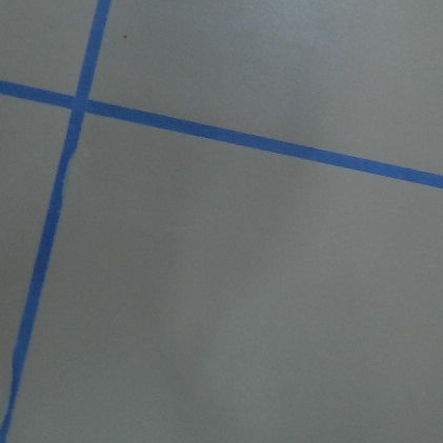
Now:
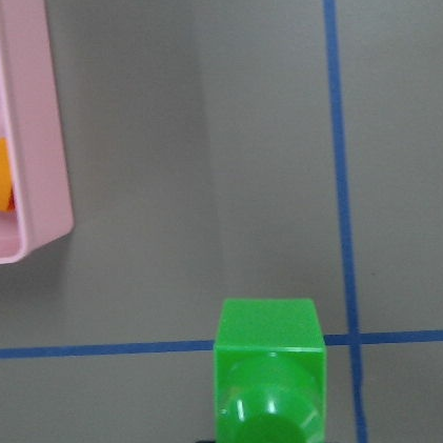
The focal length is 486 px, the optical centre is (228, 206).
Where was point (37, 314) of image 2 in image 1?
out of view
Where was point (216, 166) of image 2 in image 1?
out of view
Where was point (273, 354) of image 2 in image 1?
out of view
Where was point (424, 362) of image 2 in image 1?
[150, 151]
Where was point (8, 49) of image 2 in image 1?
out of view
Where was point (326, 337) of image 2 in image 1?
[49, 93]
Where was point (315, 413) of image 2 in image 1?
out of view
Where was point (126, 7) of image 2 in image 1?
out of view
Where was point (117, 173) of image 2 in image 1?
out of view
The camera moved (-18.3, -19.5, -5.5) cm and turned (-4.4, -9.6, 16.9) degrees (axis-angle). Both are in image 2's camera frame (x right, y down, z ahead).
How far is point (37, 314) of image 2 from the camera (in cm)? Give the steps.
Match in image 1: out of view, so can't triangulate
Estimated depth: about 46.2 cm
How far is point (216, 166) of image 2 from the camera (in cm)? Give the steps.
Match in image 1: out of view, so can't triangulate
Estimated depth: about 43.1 cm
